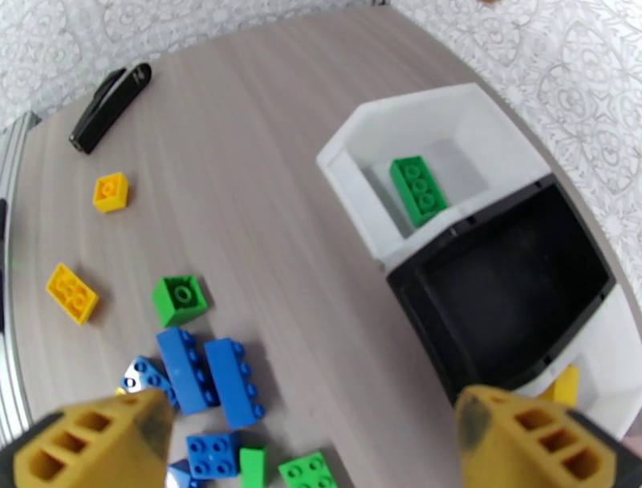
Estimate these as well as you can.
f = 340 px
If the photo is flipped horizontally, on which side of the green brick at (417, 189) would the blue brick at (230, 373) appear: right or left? right
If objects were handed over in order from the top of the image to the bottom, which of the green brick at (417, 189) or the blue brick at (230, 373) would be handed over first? the green brick
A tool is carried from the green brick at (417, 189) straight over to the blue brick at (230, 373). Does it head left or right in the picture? left
